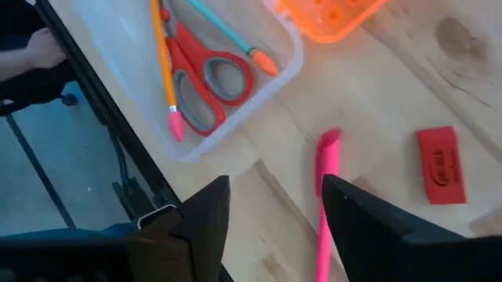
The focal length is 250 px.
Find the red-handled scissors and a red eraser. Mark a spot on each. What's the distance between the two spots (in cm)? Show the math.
Red-handled scissors: pixel (200, 70), depth ~ 22.1 cm
Red eraser: pixel (438, 166), depth ~ 16.7 cm
Gap in the image plane ~ 18.6 cm
Depth gap = 22.1 - 16.7 = 5.4 cm
Straight-line distance = sqrt(gap in the image plane**2 + depth gap**2) = sqrt(18.6**2 + 5.4**2) = 19.4 cm
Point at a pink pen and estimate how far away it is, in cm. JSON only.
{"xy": [323, 244], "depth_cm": 20.0}
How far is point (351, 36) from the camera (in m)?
0.184
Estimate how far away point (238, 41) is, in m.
0.204
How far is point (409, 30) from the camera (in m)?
0.171
